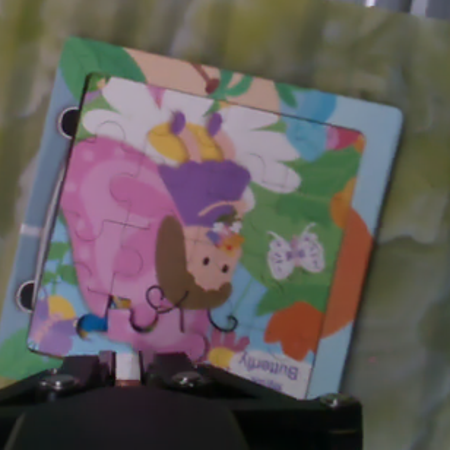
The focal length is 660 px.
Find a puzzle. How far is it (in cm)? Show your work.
Location: (212, 196)
Opposite edges: (31, 200), (364, 274)
Apparent span = sqrt((364 - 31)^2 + (274 - 200)^2) = 341 px
Physical span: about 14.7 cm
Depth = focal length * physical span / apparent span = 660 * 14.7 / 341 = 28.5 cm
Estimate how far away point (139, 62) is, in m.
0.282
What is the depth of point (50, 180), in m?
0.284
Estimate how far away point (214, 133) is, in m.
0.283
